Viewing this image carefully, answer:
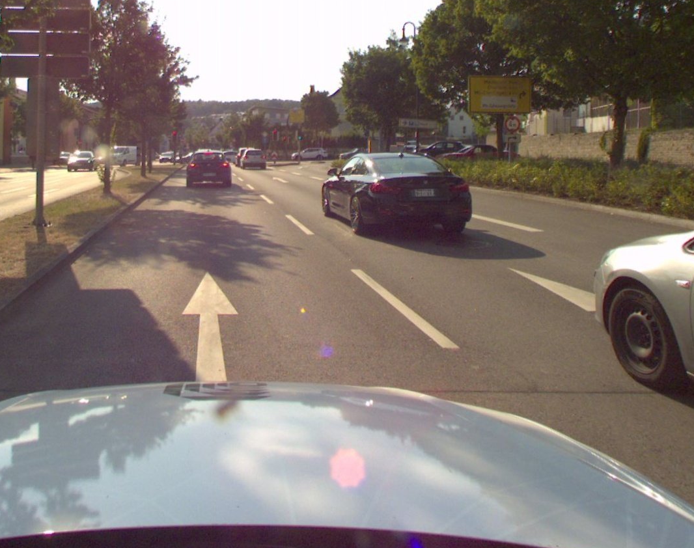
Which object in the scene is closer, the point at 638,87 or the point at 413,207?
the point at 413,207

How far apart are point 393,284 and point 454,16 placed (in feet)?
69.9

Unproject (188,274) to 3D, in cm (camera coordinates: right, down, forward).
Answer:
(-192, 3, 747)

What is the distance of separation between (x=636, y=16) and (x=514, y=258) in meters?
12.1

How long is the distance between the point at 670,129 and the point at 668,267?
33992mm

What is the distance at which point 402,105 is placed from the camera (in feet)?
117

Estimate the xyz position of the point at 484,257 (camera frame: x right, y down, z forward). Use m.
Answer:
(1.69, -0.27, 9.09)

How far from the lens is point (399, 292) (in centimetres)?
690

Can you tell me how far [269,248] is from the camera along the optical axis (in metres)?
9.45

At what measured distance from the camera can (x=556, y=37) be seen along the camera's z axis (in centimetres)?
1681

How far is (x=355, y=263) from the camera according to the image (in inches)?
331

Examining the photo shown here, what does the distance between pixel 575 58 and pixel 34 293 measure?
1640 centimetres

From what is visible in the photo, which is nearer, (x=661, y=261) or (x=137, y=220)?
(x=661, y=261)

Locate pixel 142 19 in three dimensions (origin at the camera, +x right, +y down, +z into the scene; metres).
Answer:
(-6.14, -7.44, 17.34)

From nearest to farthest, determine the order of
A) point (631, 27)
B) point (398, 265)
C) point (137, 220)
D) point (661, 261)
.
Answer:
1. point (661, 261)
2. point (398, 265)
3. point (137, 220)
4. point (631, 27)

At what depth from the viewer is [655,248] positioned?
14.9ft

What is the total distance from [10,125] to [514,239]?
6091cm

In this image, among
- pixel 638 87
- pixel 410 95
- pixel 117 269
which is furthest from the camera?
pixel 410 95

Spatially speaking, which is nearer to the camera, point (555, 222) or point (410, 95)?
point (555, 222)

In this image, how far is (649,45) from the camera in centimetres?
1571

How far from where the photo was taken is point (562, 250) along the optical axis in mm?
9689

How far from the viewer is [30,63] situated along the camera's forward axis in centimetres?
1008

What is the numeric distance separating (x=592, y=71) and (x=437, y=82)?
27.9 ft
